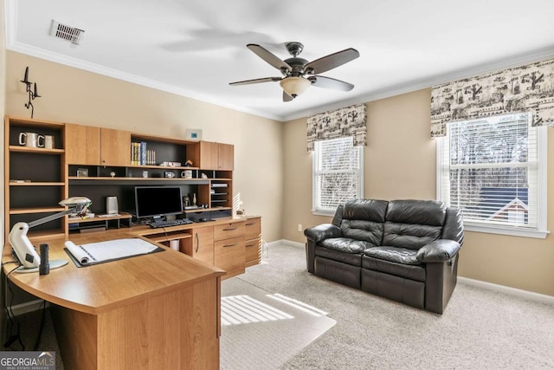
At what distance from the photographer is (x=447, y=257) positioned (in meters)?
2.52

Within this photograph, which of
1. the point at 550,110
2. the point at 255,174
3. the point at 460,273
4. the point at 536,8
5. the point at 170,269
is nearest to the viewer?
the point at 170,269

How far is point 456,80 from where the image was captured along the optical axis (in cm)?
334

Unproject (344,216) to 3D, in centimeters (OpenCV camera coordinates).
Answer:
(102, 47, 396)

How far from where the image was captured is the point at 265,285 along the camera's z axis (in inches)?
130

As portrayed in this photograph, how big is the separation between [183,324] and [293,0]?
7.53ft

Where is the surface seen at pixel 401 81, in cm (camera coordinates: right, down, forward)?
(170, -142, 360)

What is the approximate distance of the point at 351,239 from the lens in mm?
3609

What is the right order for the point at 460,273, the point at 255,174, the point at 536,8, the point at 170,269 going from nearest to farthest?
1. the point at 170,269
2. the point at 536,8
3. the point at 460,273
4. the point at 255,174

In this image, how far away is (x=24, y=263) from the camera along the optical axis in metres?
1.54

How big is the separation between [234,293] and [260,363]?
1.23 meters

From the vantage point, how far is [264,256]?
4578mm

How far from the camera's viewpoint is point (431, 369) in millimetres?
1826

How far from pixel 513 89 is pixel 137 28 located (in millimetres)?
3924

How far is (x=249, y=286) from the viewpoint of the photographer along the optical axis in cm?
329

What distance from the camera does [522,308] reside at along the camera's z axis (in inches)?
107

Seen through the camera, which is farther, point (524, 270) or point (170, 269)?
point (524, 270)

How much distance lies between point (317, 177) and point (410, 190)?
1.70m

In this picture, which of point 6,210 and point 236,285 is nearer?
point 6,210

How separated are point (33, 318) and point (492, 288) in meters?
4.93

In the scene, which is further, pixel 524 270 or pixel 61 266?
pixel 524 270

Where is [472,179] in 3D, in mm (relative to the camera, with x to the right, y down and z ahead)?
(2465, -66, 3320)

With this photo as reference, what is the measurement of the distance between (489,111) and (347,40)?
1.94 m
